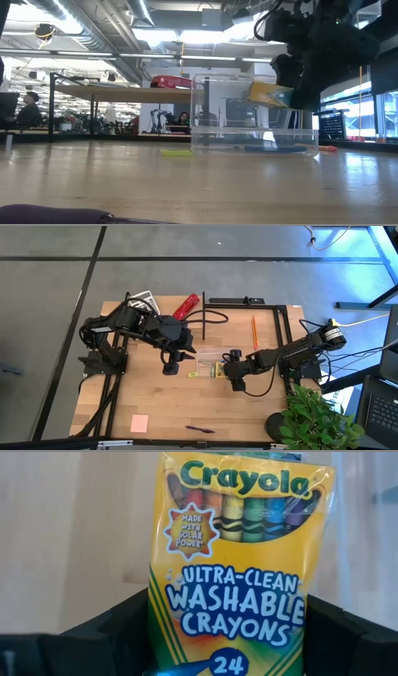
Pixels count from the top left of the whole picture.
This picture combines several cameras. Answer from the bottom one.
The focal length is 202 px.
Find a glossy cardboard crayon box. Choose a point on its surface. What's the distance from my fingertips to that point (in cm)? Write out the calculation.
Where the fingertips would meet: pixel (215, 597), depth ≈ 10.9 cm
Glossy cardboard crayon box: pixel (236, 558), depth ≈ 7.9 cm
Ahead = object depth − fingertip depth = 7.9 − 10.9 = -3.0 cm
Right of the fingertips ≈ 0.5 cm
Down from the fingertips ≈ -2.0 cm
Total distance = √(ahead² + right² + down²) = √((-3.0)² + 0.5² + (-2.0)²) = 3.6 cm
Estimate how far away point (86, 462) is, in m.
0.18
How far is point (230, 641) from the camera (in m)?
0.08
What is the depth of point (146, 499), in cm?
18.7
